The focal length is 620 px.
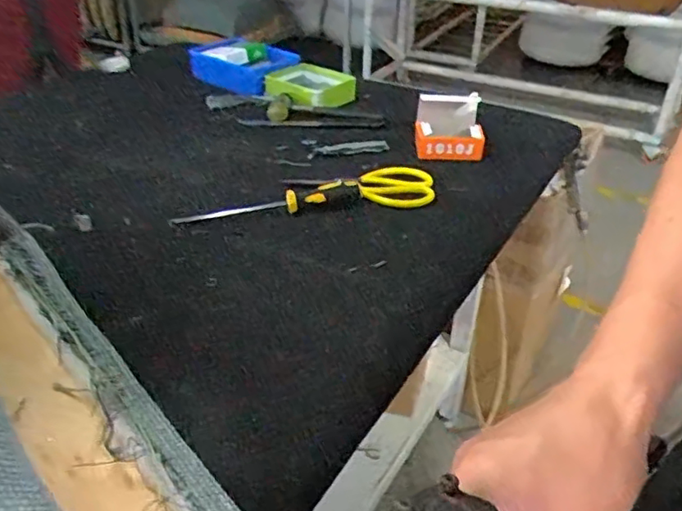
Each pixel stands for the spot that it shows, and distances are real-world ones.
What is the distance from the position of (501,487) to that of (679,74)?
8.790 ft

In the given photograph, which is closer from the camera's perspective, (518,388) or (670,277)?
(670,277)

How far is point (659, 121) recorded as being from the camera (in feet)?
8.341

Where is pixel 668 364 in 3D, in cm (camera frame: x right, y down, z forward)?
(16.3, 5.4, 30.8)

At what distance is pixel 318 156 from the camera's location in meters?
0.977

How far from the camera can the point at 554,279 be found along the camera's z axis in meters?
1.361

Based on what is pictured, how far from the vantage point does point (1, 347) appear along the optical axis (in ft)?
1.766

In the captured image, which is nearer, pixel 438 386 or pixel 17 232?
pixel 17 232

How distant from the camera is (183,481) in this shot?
0.426m

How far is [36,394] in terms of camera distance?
0.493 m

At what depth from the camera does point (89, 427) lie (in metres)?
0.466

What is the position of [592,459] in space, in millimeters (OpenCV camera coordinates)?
(122, 100, 300)

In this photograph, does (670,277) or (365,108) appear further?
(365,108)

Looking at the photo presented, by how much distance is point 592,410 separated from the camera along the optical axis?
12.09 inches

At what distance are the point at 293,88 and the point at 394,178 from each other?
36.8cm

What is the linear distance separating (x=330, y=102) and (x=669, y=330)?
87.6cm

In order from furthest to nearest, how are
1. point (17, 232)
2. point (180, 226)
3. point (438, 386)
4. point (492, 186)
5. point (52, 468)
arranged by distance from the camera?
point (438, 386), point (492, 186), point (180, 226), point (17, 232), point (52, 468)

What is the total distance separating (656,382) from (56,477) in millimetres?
392

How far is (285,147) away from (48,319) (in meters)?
0.541

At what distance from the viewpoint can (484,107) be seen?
1.022 m

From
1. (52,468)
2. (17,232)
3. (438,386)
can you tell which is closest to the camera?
(52,468)

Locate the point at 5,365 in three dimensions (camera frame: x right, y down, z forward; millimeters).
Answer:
(-284, 93, 521)

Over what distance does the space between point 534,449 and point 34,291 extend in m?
0.472
